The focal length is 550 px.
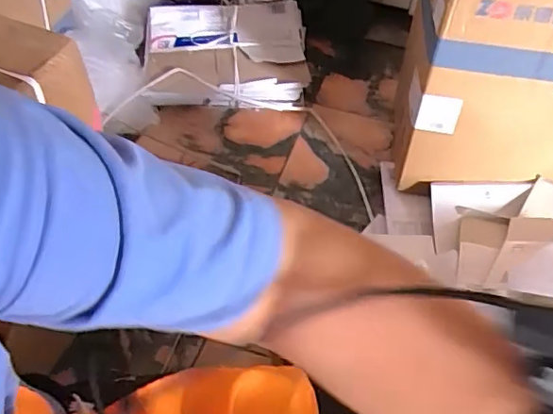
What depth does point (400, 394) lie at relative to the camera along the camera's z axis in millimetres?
264

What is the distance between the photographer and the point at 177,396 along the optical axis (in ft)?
1.445

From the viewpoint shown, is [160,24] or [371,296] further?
[160,24]

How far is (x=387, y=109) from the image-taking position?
1561 millimetres

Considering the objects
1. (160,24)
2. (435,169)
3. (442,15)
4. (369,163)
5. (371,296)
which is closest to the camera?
(371,296)

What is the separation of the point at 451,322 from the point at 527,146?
3.278ft

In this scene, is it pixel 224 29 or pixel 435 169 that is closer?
pixel 435 169

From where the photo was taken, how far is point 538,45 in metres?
1.005

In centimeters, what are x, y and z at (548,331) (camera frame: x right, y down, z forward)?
(11.6, 5.3, 23.1)

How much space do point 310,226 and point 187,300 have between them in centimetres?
7.8

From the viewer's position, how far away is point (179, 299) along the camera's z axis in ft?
0.851

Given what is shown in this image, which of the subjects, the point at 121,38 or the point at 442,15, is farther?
the point at 121,38

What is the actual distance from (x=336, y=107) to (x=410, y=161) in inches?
14.83

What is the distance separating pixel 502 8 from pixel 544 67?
5.89 inches

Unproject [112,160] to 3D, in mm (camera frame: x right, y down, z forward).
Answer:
(-71, -20, 242)

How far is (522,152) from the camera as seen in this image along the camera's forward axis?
3.777 feet

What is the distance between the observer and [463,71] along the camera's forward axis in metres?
1.058

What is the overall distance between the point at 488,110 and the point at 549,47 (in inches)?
6.44

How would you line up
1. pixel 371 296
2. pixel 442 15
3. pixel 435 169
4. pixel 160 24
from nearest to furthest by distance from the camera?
pixel 371 296 < pixel 442 15 < pixel 435 169 < pixel 160 24

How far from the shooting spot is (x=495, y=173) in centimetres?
120.2

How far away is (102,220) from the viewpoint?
23.1 centimetres

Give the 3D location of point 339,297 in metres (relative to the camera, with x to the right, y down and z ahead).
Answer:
(0.031, 0.045, 0.271)

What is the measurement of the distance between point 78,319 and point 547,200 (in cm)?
120.7
